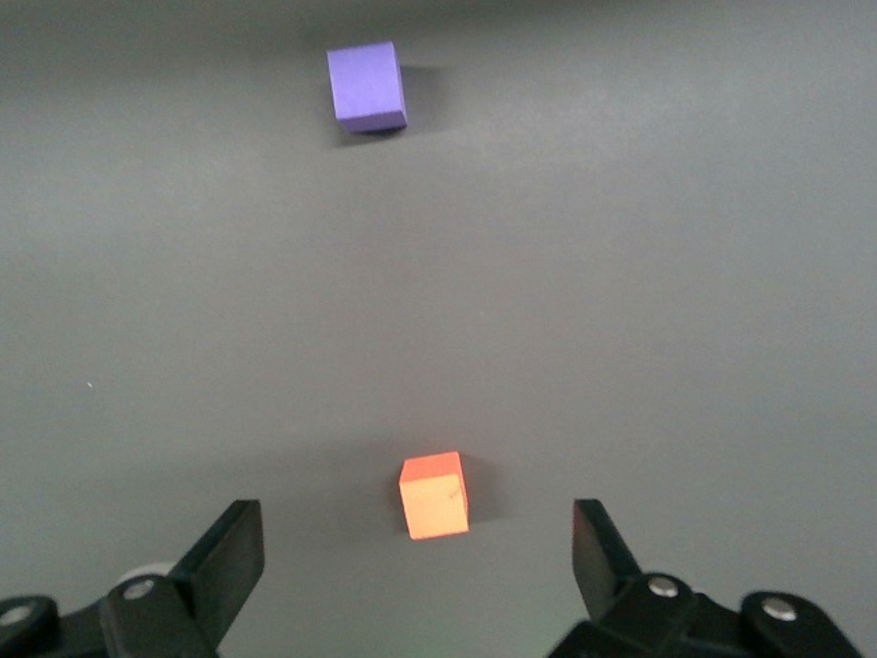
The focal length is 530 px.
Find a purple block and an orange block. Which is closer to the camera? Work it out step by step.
Purple block: at (366, 85), depth ≈ 48.6 cm
Orange block: at (435, 495), depth ≈ 54.0 cm
Compare the depths: 48.6 < 54.0
Closer to the camera: purple block
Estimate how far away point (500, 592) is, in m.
0.615
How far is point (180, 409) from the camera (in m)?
0.594
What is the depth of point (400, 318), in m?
0.573
